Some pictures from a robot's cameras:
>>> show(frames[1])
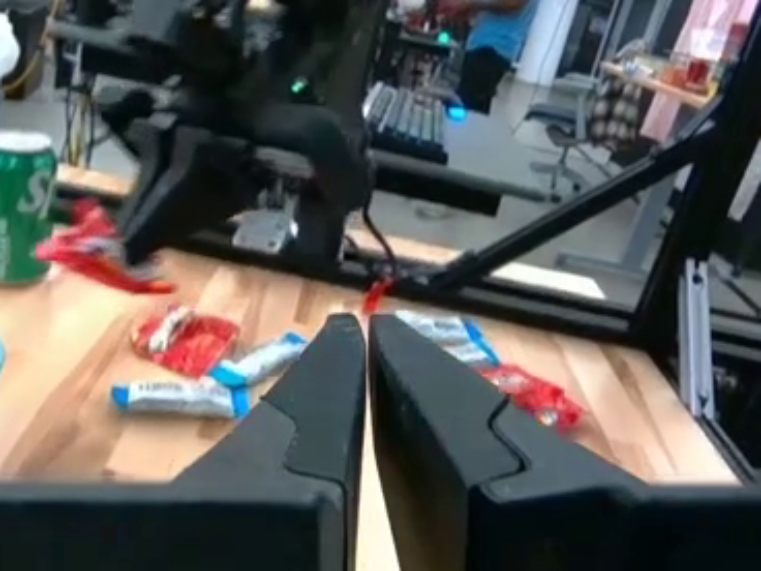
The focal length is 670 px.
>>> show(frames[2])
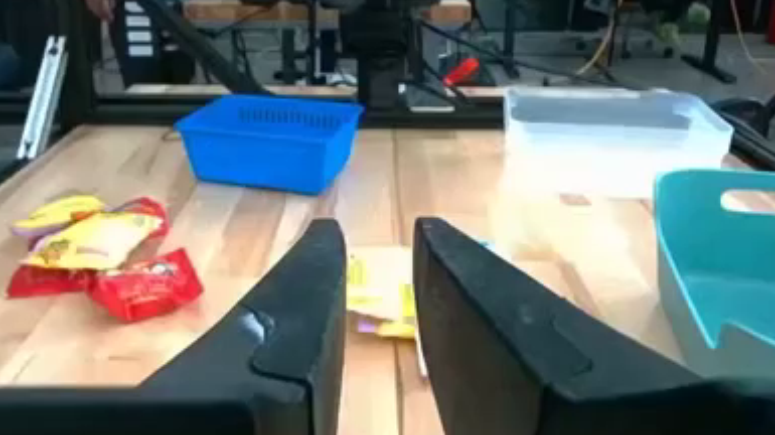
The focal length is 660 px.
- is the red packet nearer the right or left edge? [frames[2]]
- Left
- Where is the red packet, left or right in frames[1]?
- Left
